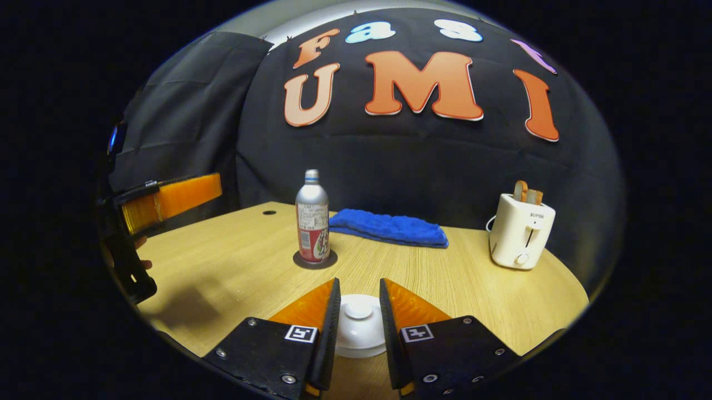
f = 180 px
Input: Estimate the camera's range to point 325,249. Answer in centimetres.
Output: approximately 33.4 cm
Input: how far between point 232,215 and point 264,327
Answer in centimetres.
Output: approximately 71.2 cm
Input: the camera and point 302,163 more than 130 cm apart? Write 1 for yes and 0 for no.
Output: 0
Input: Let me know the depth of point 406,329. Answer in centimetres.
Output: approximately 6.8 cm
Input: For this image, determine the depth of point 273,329. Answer in centimetres.
Output: approximately 6.2 cm
Input: Using depth, how far is point 302,163 from point 273,329 in centimetres?
Output: approximately 68.7 cm
